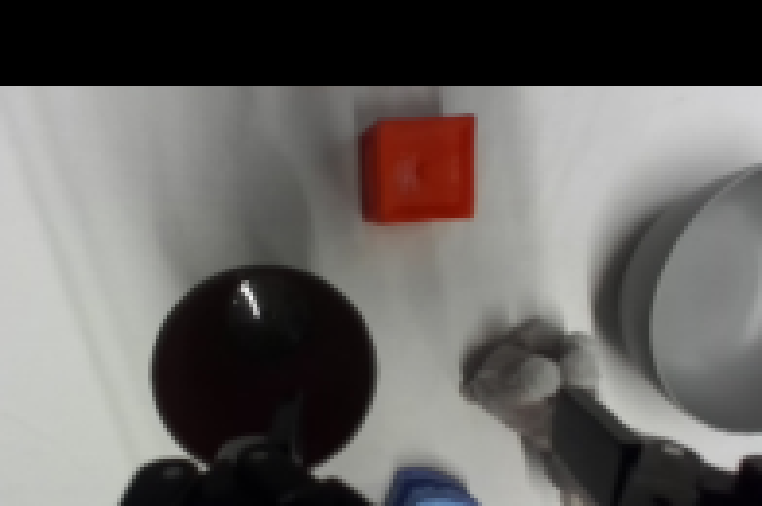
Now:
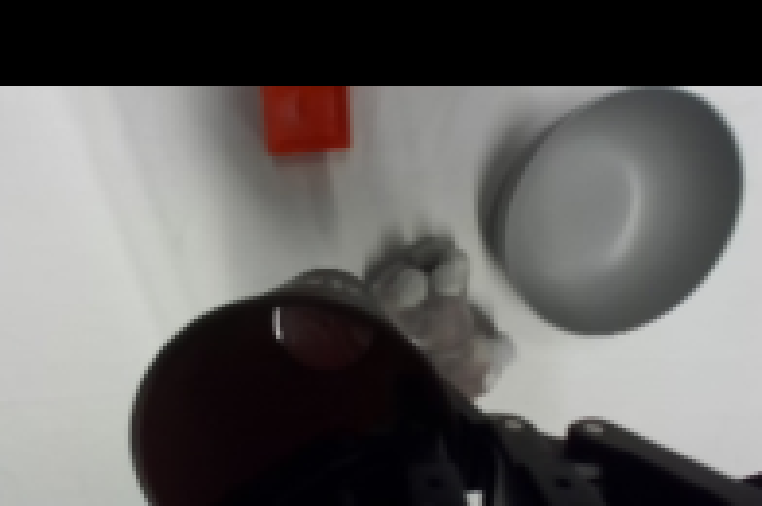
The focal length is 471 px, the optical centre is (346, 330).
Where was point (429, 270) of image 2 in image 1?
[558, 358]
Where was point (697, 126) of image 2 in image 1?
out of view
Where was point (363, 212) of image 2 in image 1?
[463, 288]
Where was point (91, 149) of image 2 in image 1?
[156, 214]
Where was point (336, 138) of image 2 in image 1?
[458, 206]
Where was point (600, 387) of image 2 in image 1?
hidden
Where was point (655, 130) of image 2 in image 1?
out of view
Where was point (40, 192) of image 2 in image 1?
[90, 263]
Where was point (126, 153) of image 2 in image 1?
[196, 219]
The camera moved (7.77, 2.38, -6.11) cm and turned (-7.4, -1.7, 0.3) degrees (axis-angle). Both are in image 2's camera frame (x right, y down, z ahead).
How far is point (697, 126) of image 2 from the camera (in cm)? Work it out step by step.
Match in image 1: out of view, so can't triangulate
Depth by eye: about 33.2 cm
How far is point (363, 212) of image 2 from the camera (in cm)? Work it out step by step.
Match in image 1: (463, 288)
Lens distortion: small
Without the rotation = (463, 288) rotated by (7.4, 1.7, -0.3) degrees = (480, 224)
Disparity in x = 480 - 363 = 117 px
Pixels from centre = 480 - 346 = 134 px
Depth = (focal length * move right - pixels from centre * move ahead) / disparity = (471 * 7.77 - 134 * (-6.11)) / 117 = (3659.67 - (-818.74)) / 117 = 4478.41 / 117 = 38.3 cm
